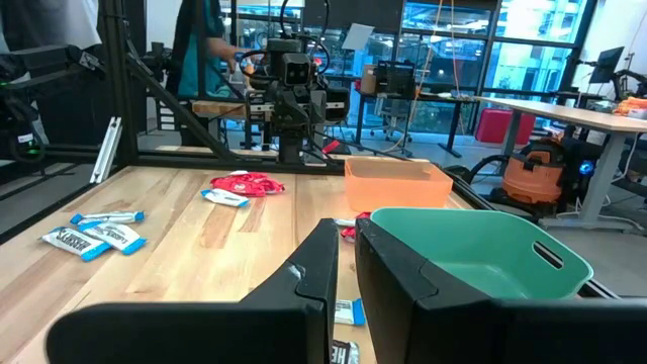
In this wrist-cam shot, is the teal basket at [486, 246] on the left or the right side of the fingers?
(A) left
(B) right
B
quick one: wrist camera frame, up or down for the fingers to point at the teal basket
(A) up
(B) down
B
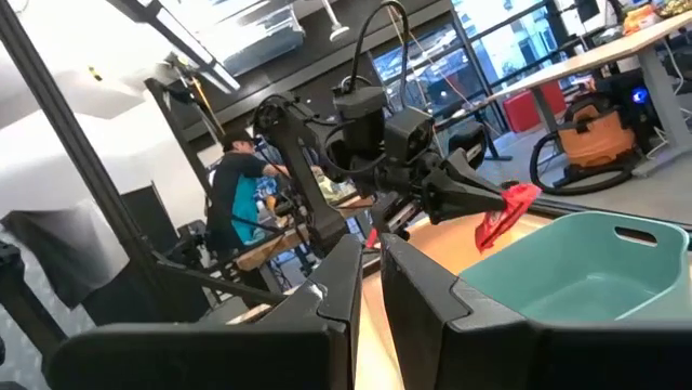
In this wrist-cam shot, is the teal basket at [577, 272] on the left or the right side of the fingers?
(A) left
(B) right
B
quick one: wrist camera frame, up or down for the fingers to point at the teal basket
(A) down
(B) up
A
